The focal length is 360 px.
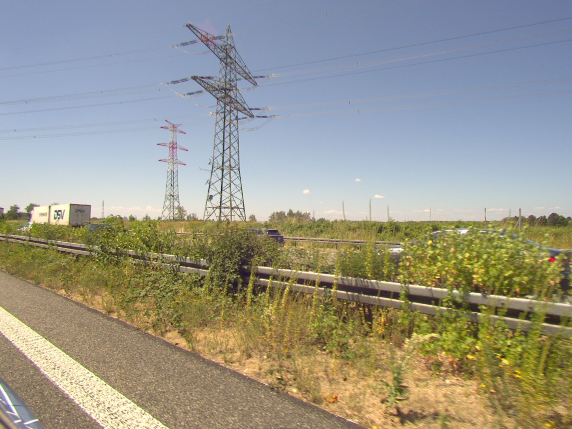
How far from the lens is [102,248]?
8.92 m

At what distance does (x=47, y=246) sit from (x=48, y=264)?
9.75ft

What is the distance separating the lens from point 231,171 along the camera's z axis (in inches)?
2755

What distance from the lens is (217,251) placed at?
283 inches

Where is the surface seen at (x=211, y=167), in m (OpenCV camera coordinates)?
(-14.01, -8.68, 67.11)

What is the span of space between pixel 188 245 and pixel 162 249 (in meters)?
0.68

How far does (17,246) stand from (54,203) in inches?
1606

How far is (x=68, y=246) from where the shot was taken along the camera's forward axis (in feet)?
36.1

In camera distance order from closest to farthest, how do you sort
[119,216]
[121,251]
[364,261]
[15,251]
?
1. [364,261]
2. [121,251]
3. [119,216]
4. [15,251]

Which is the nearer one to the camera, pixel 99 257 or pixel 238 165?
pixel 99 257

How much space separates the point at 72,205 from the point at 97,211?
9.31 ft

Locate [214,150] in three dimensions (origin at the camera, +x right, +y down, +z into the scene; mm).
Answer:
(-13615, -11722, 67305)

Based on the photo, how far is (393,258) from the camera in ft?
13.5

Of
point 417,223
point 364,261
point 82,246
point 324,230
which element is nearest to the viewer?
point 364,261

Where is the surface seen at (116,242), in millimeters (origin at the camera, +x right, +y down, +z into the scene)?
(-4253, 688, 8910)

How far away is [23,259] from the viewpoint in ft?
35.0

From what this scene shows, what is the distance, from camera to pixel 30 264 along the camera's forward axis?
1071 centimetres

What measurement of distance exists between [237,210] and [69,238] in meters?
55.1

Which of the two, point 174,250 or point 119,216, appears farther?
point 119,216

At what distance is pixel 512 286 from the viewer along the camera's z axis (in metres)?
3.39

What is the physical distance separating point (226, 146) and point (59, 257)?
186 feet

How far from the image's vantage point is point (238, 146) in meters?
69.5

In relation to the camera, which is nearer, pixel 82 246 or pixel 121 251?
pixel 121 251
